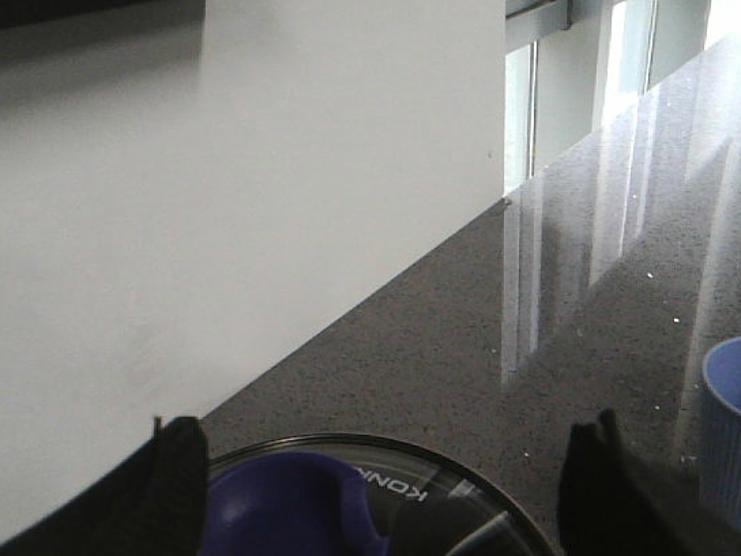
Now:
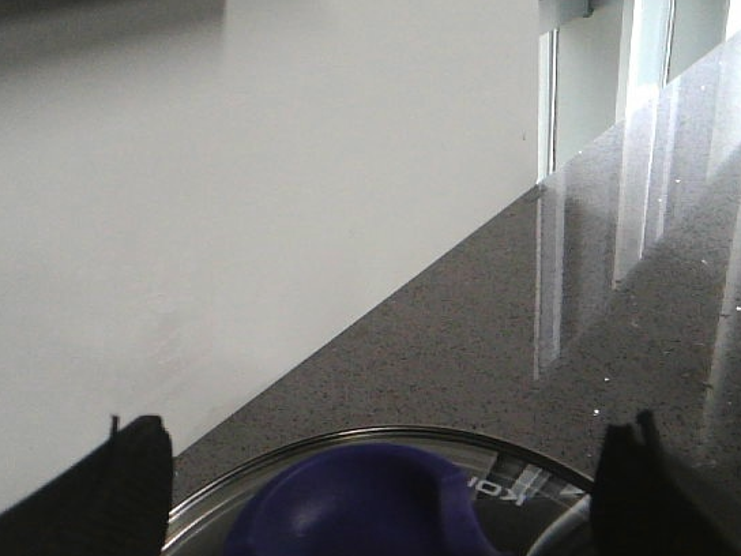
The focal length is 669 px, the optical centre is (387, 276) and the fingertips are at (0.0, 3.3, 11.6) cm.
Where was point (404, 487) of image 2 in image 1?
[316, 486]
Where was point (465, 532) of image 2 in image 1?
[357, 522]
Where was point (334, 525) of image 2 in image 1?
[256, 518]
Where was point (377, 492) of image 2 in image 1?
[294, 491]
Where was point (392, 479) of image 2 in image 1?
[305, 481]
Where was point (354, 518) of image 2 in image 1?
[273, 512]
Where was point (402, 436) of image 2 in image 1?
[335, 443]
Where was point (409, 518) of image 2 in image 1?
[316, 512]
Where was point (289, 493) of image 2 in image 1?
[224, 492]
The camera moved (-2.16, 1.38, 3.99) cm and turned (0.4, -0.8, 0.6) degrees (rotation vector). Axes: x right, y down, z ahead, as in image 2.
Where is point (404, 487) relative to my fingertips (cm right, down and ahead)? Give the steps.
In image 1: (316, 486)
Lens distortion: small
Corrected for the turn = (316, 486) rotated by (-0.4, 0.8, -0.6) degrees = (328, 492)
Disparity in x = 328 − 404 = -76 px
Pixels from centre = 328 − 387 = -59 px
Depth = (focal length × move right − pixels from centre × move ahead) / disparity = (669 × (-2.16) − (-59) × 3.99) / (-76) = (-1445.04 − (-235.41)) / (-76) = -1209.63 / (-76) = 15.9 cm
Right of the camera = (x − centre x) × depth / focal length = (404 − 387) × 15.9 / 669 = 0.4 cm
Down from the camera = (y − centre y) × depth / focal length = (487 − 276) × 15.9 / 669 = 5.0 cm
Offset = (right, down, depth) − fingertips = (0.4, 5.0, 15.9) − (0.0, 3.3, 11.6) = (0.4, 1.7, 4.3) cm
Would closing now pinch that exact spot? no
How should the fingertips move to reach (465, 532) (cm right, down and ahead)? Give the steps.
In image 1: (357, 522)
Lens distortion: small
Corrected for the turn = (357, 522) rotated by (-0.4, 0.8, -0.6) degrees = (369, 527)
Disparity in x = 369 − 465 = -96 px
Pixels from centre = 369 − 387 = -18 px
Depth = (focal length × move right − pixels from centre × move ahead) / disparity = (669 × (-2.16) − (-18) × 3.99) / (-96) = (-1445.04 − (-71.82)) / (-96) = -1373.22 / (-96) = 14.3 cm
Right of the camera = (x − centre x) × depth / focal length = (465 − 387) × 14.3 / 669 = 1.7 cm
Down from the camera = (y − centre y) × depth / focal length = (532 − 276) × 14.3 / 669 = 5.5 cm
Offset = (right, down, depth) − fingertips = (1.7, 5.5, 14.3) − (0.0, 3.3, 11.6) = (1.7, 2.2, 2.7) cm
Would closing now pinch that exact spot? no
